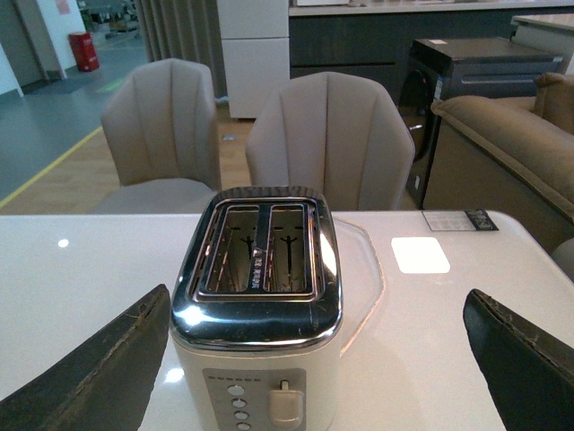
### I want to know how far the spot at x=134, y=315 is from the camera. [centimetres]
It's about 8.3 centimetres away.

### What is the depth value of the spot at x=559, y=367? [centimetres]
It's 7.0 centimetres away.

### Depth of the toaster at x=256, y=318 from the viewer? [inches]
I'd say 11.2 inches.

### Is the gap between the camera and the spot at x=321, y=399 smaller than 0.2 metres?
no

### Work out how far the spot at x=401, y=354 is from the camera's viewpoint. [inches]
Approximately 18.8 inches.

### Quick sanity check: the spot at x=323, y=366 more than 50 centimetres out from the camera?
no

